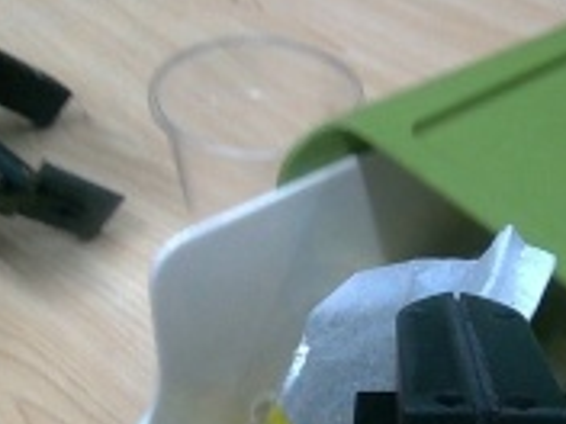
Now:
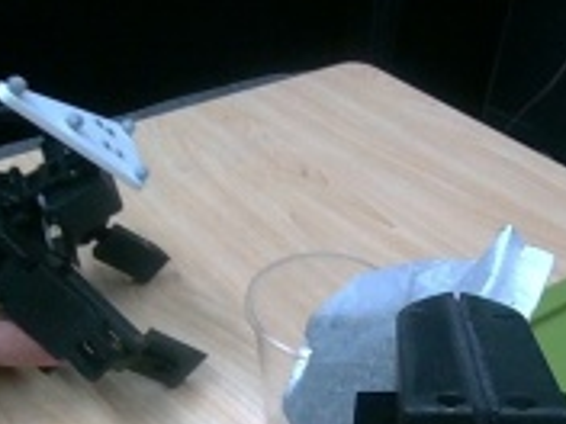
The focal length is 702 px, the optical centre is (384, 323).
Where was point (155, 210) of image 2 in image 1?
[54, 45]
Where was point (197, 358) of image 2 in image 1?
[112, 200]
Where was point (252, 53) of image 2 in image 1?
out of view
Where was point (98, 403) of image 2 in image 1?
out of view
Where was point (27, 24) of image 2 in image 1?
out of view
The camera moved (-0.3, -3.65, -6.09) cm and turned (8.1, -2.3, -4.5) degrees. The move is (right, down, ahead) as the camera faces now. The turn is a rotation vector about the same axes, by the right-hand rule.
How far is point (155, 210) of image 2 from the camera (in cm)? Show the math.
Match in image 1: (54, 45)
Lens distortion: small
Without the rotation = (54, 45) rotated by (-8.1, 2.3, 4.5) degrees = (119, 136)
Parallax in y = 136 - 210 = -74 px
Pixels from centre = 136 - 323 = -187 px
Depth = (focal length * move down - pixels from centre * move ahead) / parallax = (702 * (-3.65) - (-187) * (-6.09)) / (-74) = (-2562.3 - 1138.83) / (-74) = -3701.13 / (-74) = 50.0 cm
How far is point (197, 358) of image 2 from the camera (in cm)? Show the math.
Match in image 1: (112, 200)
Lens distortion: small
Without the rotation = (112, 200) rotated by (-8.1, 2.3, 4.5) degrees = (154, 282)
Parallax in y = 282 - 358 = -76 px
Pixels from centre = 282 - 323 = -41 px
Depth = (focal length * move down - pixels from centre * move ahead) / parallax = (702 * (-3.65) - (-41) * (-6.09)) / (-76) = (-2562.3 - 249.69) / (-76) = -2811.99 / (-76) = 37.0 cm
